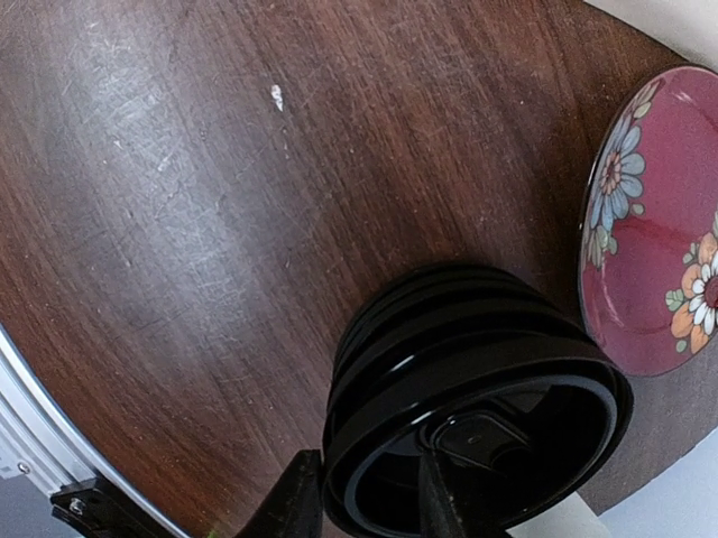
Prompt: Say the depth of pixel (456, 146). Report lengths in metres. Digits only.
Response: 0.131

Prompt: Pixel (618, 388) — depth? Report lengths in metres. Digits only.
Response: 0.085

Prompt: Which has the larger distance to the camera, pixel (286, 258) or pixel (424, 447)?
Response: pixel (286, 258)

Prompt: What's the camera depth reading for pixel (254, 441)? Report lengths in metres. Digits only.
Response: 0.164

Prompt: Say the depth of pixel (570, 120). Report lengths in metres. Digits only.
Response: 0.132

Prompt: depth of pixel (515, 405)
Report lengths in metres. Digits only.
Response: 0.107

